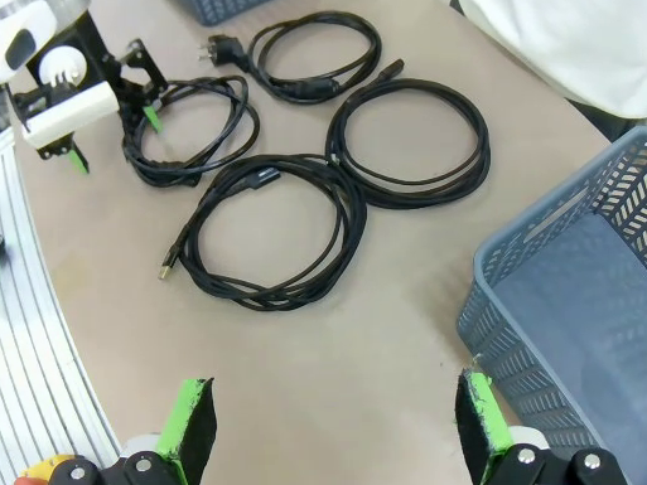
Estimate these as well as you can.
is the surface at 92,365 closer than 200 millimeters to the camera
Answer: No
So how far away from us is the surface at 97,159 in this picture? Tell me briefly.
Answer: It's 494 millimeters away.
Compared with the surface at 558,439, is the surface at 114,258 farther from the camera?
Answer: Yes
